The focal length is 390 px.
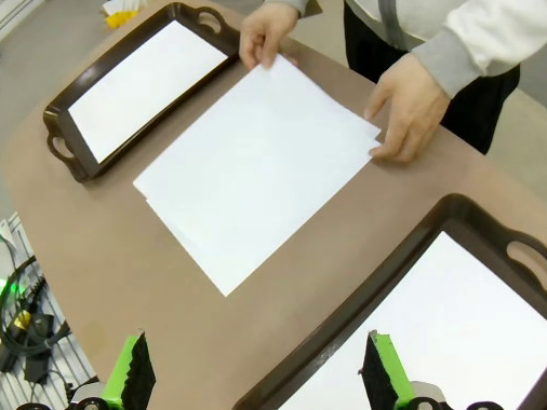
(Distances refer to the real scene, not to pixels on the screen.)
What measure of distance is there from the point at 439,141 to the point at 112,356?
0.544 m

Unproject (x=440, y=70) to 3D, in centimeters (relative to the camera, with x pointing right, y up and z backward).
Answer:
(19.6, 15.9, -41.1)

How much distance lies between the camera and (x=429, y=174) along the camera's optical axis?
49.0cm

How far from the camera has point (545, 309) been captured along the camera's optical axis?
37.4 cm

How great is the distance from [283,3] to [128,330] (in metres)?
0.532

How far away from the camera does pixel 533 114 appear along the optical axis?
141.2 cm

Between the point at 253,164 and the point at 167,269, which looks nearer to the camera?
the point at 167,269

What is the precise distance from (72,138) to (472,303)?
724 millimetres

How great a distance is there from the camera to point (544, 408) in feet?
1.061

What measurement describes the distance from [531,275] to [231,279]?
380mm

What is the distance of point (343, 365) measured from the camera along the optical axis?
0.410 metres

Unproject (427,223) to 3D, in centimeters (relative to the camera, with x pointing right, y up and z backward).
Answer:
(18.4, -2.1, -44.0)

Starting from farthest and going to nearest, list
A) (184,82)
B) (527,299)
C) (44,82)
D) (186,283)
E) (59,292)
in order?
1. (44,82)
2. (184,82)
3. (59,292)
4. (186,283)
5. (527,299)

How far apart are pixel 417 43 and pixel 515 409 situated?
1.862ft

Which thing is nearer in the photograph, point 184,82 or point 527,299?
point 527,299

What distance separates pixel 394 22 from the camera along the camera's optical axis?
0.574 meters

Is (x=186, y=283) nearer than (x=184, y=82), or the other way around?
(x=186, y=283)

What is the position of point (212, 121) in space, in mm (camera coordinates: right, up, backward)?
(-97, 135, -613)

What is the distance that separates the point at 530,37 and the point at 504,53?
0.147ft

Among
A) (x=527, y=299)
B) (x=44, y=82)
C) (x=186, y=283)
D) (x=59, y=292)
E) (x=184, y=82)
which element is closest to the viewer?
(x=527, y=299)

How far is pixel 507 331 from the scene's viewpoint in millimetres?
378

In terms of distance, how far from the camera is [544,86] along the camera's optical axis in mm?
1457

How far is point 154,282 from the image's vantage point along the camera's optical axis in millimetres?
516
